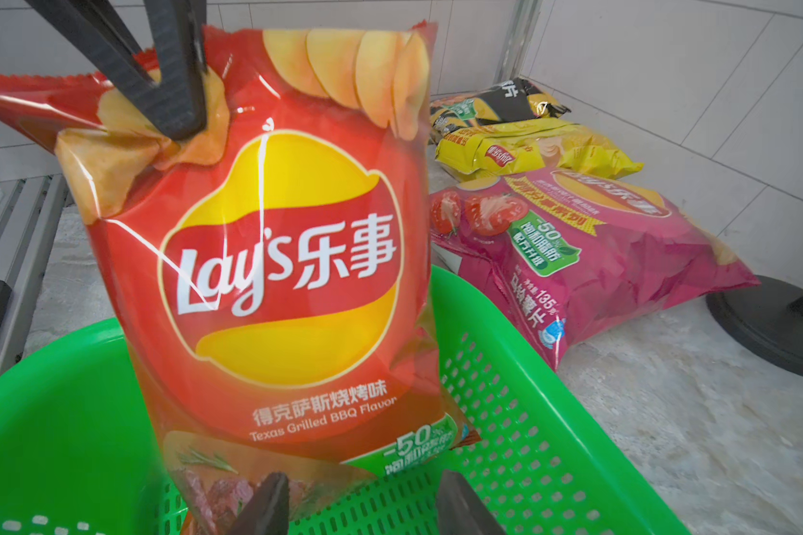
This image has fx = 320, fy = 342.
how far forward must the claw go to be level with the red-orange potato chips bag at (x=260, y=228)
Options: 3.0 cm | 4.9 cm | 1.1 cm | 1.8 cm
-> 4.9 cm
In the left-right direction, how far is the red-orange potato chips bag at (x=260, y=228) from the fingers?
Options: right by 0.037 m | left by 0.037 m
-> left by 0.037 m
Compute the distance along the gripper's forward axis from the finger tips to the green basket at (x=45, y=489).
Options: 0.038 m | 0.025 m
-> 0.038 m
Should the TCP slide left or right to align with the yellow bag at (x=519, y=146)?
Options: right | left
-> right
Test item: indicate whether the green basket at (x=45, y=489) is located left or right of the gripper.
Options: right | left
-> left
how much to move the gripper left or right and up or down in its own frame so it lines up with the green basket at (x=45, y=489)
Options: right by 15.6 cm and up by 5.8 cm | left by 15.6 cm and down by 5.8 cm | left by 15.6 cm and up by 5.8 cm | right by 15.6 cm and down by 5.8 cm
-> left by 15.6 cm and down by 5.8 cm
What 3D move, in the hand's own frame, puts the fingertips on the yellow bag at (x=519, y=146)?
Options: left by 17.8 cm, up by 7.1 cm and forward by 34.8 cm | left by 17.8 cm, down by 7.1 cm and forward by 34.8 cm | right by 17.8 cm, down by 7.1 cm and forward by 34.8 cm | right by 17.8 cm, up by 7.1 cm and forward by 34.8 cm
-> right by 17.8 cm, up by 7.1 cm and forward by 34.8 cm
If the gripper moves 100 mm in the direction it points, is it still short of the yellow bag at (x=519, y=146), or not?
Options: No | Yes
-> Yes
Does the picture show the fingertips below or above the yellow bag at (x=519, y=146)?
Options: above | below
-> below
